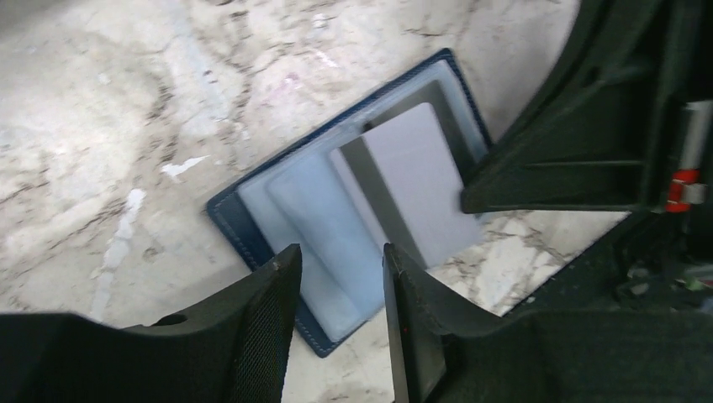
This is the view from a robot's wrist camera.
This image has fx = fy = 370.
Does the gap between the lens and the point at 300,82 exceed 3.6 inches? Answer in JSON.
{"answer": true}
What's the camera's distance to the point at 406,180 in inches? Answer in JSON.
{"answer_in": 7.3}
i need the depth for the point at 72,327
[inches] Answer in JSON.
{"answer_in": 1.3}
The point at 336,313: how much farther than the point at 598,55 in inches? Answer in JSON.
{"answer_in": 1.8}
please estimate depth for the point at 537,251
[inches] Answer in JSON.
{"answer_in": 10.4}
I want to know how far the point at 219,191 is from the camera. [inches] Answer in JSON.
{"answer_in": 6.7}
